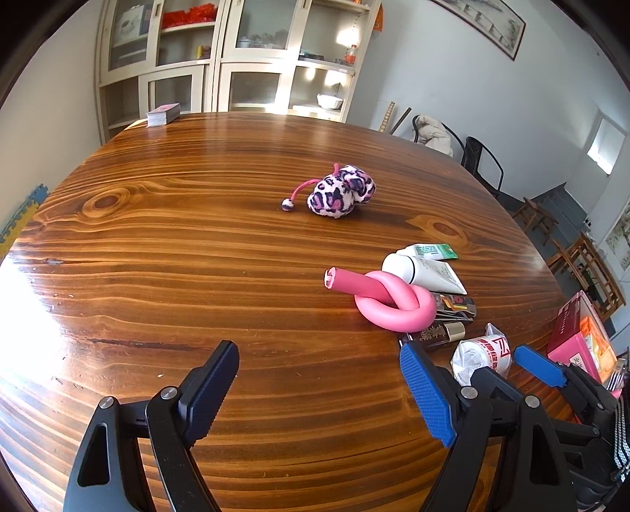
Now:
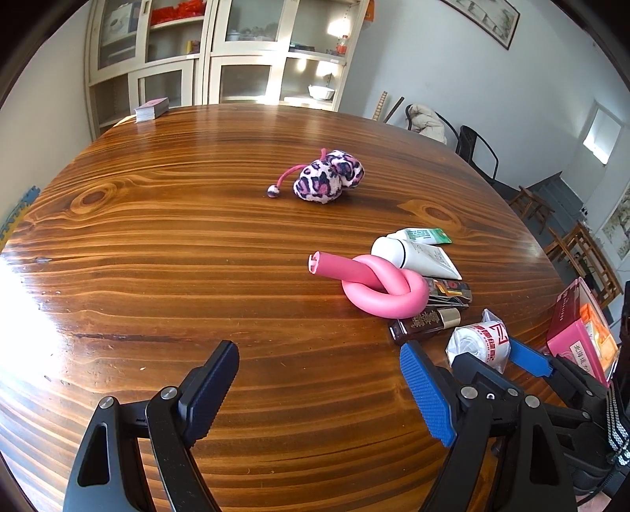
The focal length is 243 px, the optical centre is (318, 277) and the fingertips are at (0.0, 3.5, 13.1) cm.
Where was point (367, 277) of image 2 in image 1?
[379, 292]
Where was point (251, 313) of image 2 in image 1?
[268, 324]
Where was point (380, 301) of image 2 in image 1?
[390, 315]
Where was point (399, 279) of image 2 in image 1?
[409, 295]
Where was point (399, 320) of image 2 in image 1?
[408, 334]
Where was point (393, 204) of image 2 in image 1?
[402, 219]
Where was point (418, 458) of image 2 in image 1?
[423, 463]
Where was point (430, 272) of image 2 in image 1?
[437, 287]
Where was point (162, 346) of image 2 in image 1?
[179, 354]
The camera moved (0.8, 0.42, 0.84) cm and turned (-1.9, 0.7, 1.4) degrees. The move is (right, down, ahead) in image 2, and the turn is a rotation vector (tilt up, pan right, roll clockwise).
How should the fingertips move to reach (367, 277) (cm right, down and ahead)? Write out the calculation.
Same point in image 1: (379, 292)
Lens distortion: small
Corrected for the turn = (379, 292) rotated by (1.9, -0.7, -1.4) degrees = (376, 282)
Disparity in x = 376 - 367 = 9 px, too small to triangulate
Depth by eye ≈ 16.5 cm
Right of the camera = (x - centre x) * depth / focal length = (367 - 318) * 16.5 / 243 = 3.3 cm
Down from the camera = (y - centre y) * depth / focal length = (277 - 277) * 16.5 / 243 = 0.0 cm
Offset = (right, down, depth) - fingertips = (3.3, 0.0, 16.5) - (0.0, 3.5, 13.1) = (3.3, -3.5, 3.4) cm
Between the fingers? no
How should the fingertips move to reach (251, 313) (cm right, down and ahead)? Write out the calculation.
Same point in image 1: (268, 324)
Lens distortion: small
Corrected for the turn = (268, 324) rotated by (1.9, -0.7, -1.4) degrees = (266, 317)
Disparity in x = 266 - 251 = 15 px
Pixels from centre = 266 - 318 = -52 px
Depth = (focal length * move right - pixels from centre * move ahead) / disparity = (243 * 0.8 - (-52) * 0.84) / 15 = (194.4 - (-43.68)) / 15 = 238.08 / 15 = 15.9 cm
Right of the camera = (x - centre x) * depth / focal length = (251 - 318) * 15.9 / 243 = -4.4 cm
Down from the camera = (y - centre y) * depth / focal length = (313 - 277) * 15.9 / 243 = 2.4 cm
Offset = (right, down, depth) - fingertips = (-4.4, 2.4, 15.9) - (0.0, 3.5, 13.1) = (-4.4, -1.1, 2.8) cm
Between the fingers? no
